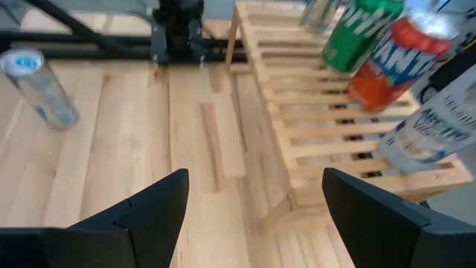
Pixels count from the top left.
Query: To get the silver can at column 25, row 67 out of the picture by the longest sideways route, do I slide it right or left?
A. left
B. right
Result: B
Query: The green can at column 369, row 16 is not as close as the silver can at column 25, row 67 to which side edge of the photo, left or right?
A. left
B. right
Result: A
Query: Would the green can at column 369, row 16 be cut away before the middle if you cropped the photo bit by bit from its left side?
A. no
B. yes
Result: A
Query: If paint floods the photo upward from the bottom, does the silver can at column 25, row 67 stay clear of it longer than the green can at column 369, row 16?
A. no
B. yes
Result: A
